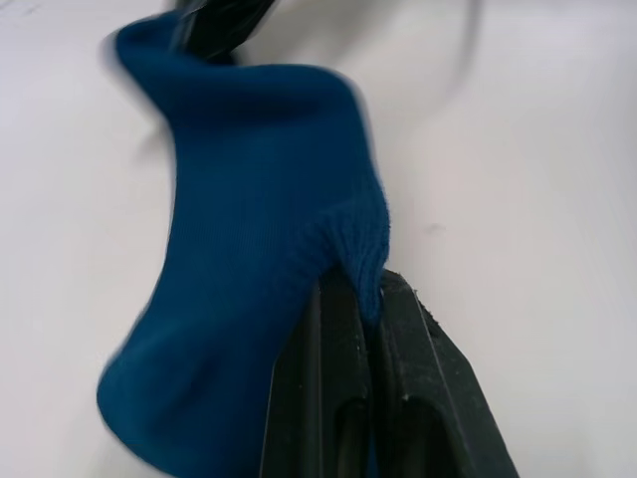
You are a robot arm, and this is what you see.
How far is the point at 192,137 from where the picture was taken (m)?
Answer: 0.165
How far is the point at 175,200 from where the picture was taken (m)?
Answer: 0.155
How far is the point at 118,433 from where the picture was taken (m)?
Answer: 0.103
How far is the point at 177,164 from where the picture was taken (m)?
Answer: 0.163
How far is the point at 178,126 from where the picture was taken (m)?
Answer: 0.167
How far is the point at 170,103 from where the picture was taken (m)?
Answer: 0.157
